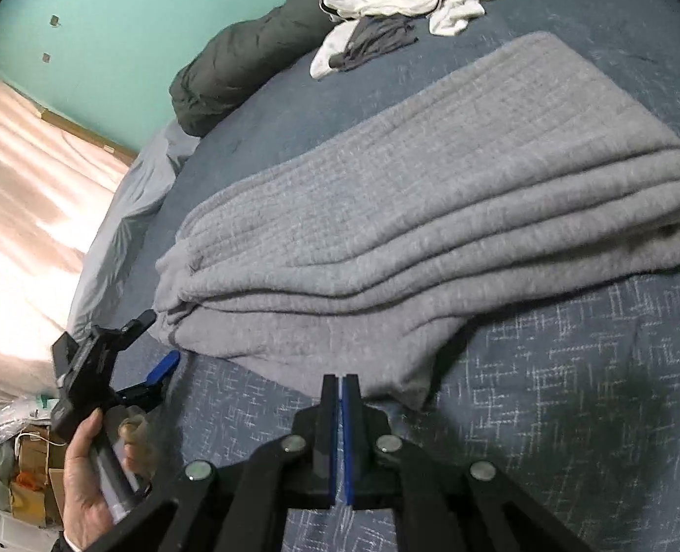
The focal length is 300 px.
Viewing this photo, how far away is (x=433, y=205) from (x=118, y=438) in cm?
32.5

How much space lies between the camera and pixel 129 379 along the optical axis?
395 millimetres

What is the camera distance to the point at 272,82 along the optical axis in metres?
0.707

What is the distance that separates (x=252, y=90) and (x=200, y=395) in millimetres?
874

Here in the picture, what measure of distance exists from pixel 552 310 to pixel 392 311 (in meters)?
0.088

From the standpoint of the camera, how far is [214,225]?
26.9 cm

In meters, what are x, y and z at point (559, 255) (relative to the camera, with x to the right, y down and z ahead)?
(0.101, -0.012, 0.112)

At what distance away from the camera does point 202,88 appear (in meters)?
0.754

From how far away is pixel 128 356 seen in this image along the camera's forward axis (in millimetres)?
441

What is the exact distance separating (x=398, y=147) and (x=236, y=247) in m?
0.157

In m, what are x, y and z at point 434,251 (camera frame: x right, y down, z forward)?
(0.045, -0.012, 0.139)

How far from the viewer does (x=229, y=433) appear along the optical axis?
0.215m

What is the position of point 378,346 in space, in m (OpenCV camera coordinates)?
(0.020, 0.037, 0.154)

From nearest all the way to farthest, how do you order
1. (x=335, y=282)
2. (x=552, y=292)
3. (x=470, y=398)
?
(x=552, y=292) → (x=470, y=398) → (x=335, y=282)

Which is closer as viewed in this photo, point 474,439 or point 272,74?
point 474,439

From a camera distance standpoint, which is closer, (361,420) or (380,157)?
(361,420)

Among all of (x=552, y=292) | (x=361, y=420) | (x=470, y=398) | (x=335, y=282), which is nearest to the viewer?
(x=361, y=420)

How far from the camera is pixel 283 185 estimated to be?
0.276m

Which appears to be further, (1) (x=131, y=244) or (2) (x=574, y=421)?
(1) (x=131, y=244)

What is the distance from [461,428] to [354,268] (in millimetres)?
105

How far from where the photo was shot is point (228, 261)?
243 millimetres

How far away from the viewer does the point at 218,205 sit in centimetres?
30.7

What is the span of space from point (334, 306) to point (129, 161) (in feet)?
6.438
